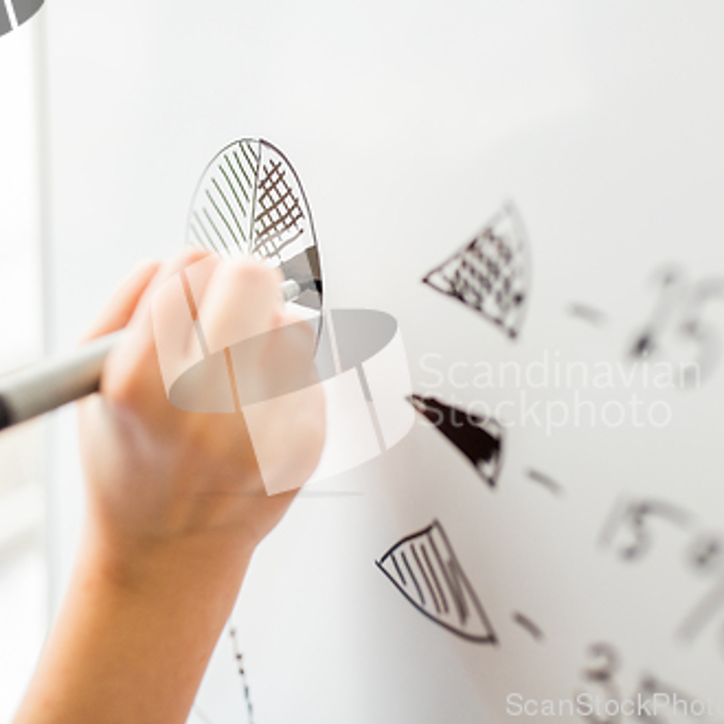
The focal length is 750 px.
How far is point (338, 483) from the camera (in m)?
0.274
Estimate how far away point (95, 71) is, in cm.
34.3
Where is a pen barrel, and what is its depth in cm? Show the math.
Location: (55, 380)
Edges: (7, 406), (123, 332)
Apparent size = sqrt((123 - 7)**2 + (406 - 332)**2) = 138 px
Actual size ~ 4.3 cm
Distance from the camera = focal length * actual size / apparent size = 750 * 4.3 / 138 = 23.4 cm
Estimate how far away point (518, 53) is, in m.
0.205
